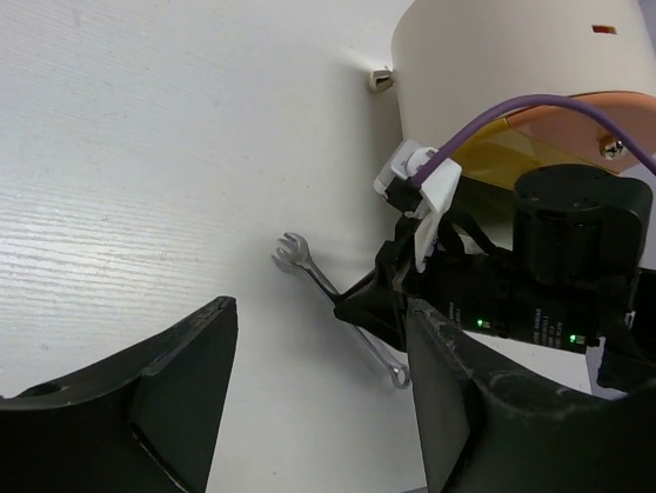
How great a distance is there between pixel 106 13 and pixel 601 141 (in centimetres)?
42.8

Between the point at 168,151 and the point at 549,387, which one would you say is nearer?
the point at 549,387

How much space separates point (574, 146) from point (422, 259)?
8.10 inches

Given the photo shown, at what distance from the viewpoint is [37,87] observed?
12.99 inches

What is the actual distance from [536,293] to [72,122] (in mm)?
344

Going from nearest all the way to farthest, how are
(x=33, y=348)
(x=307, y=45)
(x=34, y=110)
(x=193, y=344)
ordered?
(x=193, y=344), (x=33, y=348), (x=34, y=110), (x=307, y=45)

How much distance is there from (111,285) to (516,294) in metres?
0.277

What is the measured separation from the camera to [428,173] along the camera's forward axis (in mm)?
292

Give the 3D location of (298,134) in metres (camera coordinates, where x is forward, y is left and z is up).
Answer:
(0.463, 0.030, 0.111)

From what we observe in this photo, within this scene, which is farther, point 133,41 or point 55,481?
point 133,41

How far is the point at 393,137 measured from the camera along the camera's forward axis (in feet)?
1.797

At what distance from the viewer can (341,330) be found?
1.426 ft

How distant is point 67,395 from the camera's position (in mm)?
70

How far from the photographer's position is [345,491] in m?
0.395

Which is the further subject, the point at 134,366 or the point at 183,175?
the point at 183,175

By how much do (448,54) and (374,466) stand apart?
38.0 cm

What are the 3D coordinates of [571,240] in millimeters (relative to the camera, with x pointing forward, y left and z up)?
(250, -134, 3)

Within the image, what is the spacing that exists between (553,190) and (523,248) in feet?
0.128

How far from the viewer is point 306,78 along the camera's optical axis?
0.487 meters

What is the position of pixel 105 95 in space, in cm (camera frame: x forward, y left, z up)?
(35.7, 17.1, 11.5)

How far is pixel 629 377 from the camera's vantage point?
25.7 centimetres

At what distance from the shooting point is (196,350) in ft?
0.353

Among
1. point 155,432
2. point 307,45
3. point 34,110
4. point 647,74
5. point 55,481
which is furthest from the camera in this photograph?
point 307,45
